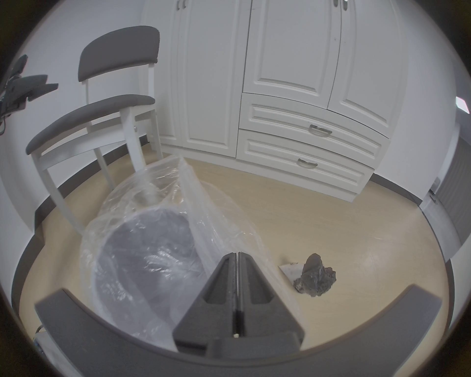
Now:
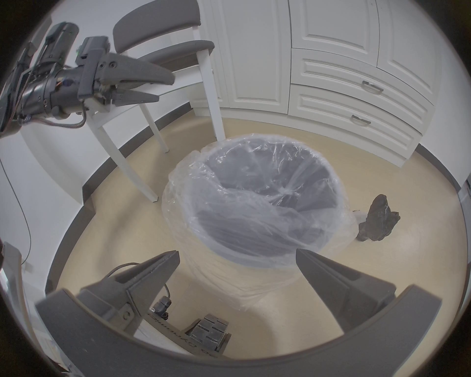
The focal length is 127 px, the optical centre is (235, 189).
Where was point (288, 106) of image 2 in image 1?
[236, 150]
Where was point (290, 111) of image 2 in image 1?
[237, 155]
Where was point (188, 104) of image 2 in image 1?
[145, 137]
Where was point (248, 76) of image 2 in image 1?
[200, 119]
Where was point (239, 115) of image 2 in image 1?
[191, 155]
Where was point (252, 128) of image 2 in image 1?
[200, 170]
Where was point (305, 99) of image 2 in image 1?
[252, 143]
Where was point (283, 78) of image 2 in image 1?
[232, 122]
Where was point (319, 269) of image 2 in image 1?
on the gripper
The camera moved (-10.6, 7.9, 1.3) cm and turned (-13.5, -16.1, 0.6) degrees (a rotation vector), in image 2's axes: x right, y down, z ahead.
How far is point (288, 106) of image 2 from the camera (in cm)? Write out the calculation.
Match in image 1: (236, 150)
Lens distortion: too large to triangulate
Estimated depth ≈ 60.9 cm
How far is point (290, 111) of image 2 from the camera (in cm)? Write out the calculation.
Match in image 1: (237, 155)
Lens distortion: too large to triangulate
Estimated depth ≈ 62.5 cm
